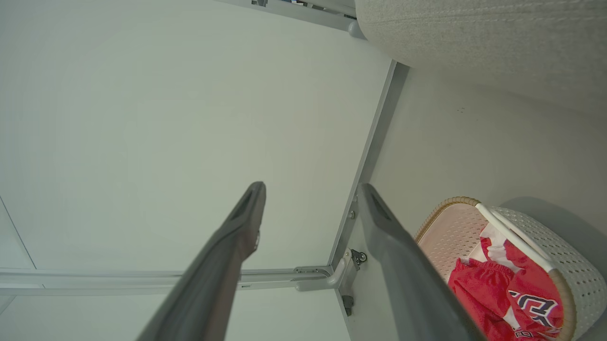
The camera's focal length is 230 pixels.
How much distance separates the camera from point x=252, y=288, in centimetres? Its depth is about 85.2 cm.
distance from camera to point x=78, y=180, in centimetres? Depth: 66.7 cm.
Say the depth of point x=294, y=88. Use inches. 26.0 in from the camera.
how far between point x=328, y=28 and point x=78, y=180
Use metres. Estimated: 0.847 m.
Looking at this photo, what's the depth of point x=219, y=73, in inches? Point x=219, y=73 sits about 24.1 in away.
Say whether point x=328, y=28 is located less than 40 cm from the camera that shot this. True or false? false
